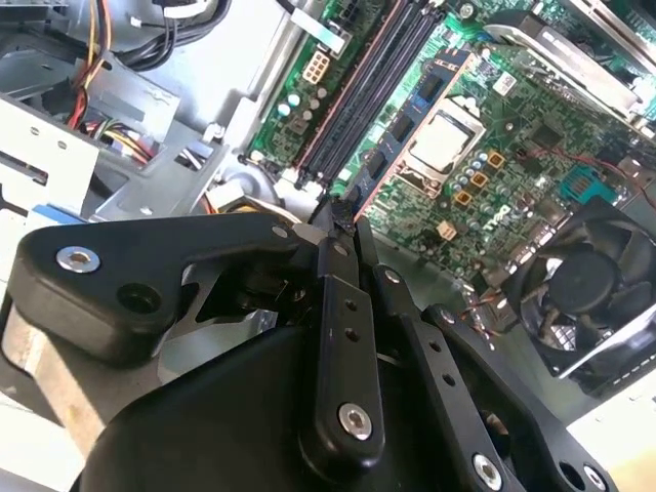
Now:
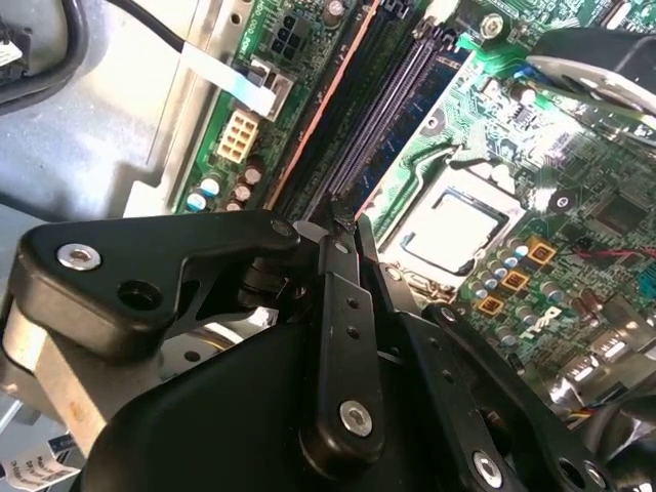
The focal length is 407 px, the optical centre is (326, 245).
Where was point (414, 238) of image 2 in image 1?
[416, 144]
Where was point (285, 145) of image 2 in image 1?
[341, 76]
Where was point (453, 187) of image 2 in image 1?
[441, 110]
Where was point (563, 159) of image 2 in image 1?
[509, 97]
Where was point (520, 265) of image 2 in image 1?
[482, 169]
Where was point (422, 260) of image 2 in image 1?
[420, 161]
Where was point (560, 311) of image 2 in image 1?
[509, 208]
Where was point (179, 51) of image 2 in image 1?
[290, 12]
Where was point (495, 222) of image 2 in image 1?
[467, 137]
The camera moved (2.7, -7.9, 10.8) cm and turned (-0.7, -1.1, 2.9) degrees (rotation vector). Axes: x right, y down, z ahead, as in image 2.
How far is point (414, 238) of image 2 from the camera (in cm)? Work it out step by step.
Match in image 1: (416, 144)
Lens distortion: small
With the camera's turn undone = (416, 144) rotated by (0.7, 1.1, -2.9) degrees = (419, 134)
Disparity in y = 134 - 238 = -104 px
Pixels from centre = 134 - 245 = -111 px
Depth = (focal length * move down - pixels from centre * move ahead) / disparity = (407 * (-7.9) - (-111) * 10.8) / (-104) = (-3215.3 - (-1198.8)) / (-104) = -2016.5 / (-104) = 19.4 cm
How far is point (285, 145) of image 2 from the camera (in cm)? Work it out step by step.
Match in image 1: (341, 76)
Lens distortion: small
With the camera's turn undone = (341, 76) rotated by (0.7, 1.1, -2.9) degrees = (340, 69)
Disparity in y = 69 - 145 = -76 px
Pixels from centre = 69 - 245 = -176 px
Depth = (focal length * move down - pixels from centre * move ahead) / disparity = (407 * (-7.9) - (-176) * 10.8) / (-76) = (-3215.3 - (-1900.8)) / (-76) = -1314.5 / (-76) = 17.3 cm
